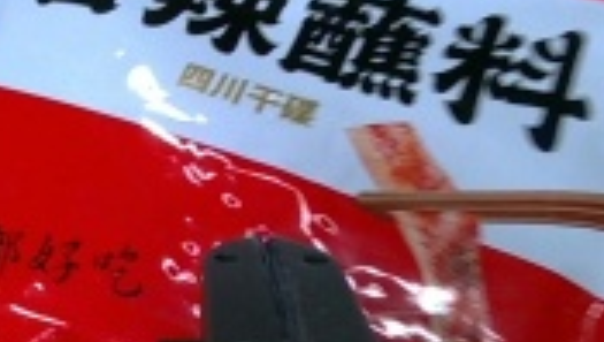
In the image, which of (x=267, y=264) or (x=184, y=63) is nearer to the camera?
(x=267, y=264)

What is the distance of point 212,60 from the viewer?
0.145 m

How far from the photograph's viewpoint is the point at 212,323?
0.078 metres

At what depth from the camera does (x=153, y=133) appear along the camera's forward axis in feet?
0.450

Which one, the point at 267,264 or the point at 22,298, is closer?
the point at 267,264

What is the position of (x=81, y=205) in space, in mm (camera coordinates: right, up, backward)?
(-40, -6, -132)

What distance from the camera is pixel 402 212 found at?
13.3cm

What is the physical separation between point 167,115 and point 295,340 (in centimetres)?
7.2

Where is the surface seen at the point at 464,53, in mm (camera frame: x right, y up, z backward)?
(29, 22, -149)

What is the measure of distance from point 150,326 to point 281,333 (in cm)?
5.4

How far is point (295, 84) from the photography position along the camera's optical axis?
5.62 inches

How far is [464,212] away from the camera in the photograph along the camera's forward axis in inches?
5.26

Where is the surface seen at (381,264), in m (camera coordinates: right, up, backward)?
(0.013, -0.016, -0.129)

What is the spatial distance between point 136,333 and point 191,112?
4.2cm

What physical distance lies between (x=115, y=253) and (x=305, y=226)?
0.034m

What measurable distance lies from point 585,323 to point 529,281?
11 mm

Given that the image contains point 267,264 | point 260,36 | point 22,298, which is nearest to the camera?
point 267,264

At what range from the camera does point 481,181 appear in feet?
0.447

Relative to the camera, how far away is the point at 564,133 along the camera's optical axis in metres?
0.142

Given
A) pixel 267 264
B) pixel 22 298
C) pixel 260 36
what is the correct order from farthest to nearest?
pixel 260 36, pixel 22 298, pixel 267 264

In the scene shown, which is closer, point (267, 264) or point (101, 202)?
point (267, 264)

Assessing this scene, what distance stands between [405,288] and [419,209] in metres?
0.014

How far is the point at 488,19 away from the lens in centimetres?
15.3
